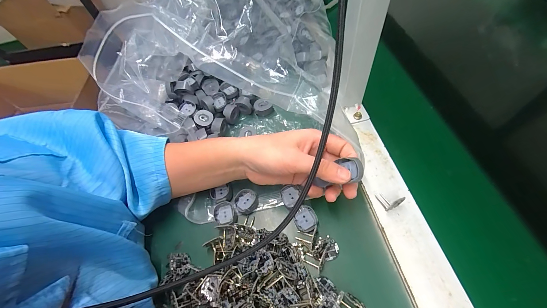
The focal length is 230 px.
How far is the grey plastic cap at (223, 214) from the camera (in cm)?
27.9
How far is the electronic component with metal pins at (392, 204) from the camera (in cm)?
26.1
